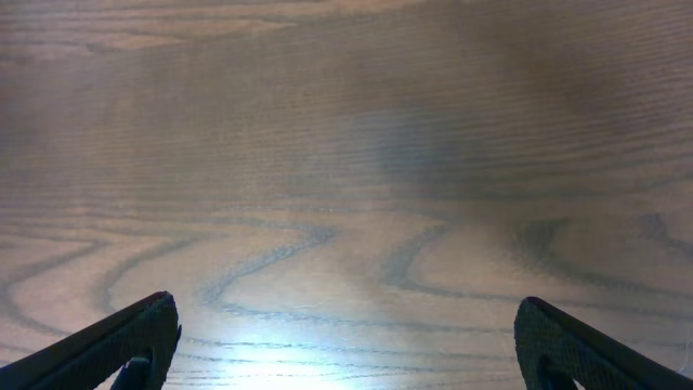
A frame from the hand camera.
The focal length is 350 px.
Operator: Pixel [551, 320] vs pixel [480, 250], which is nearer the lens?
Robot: Pixel [551, 320]
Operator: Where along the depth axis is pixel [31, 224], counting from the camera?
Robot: 11.9 inches
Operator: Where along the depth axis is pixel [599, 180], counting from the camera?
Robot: 9.4 inches
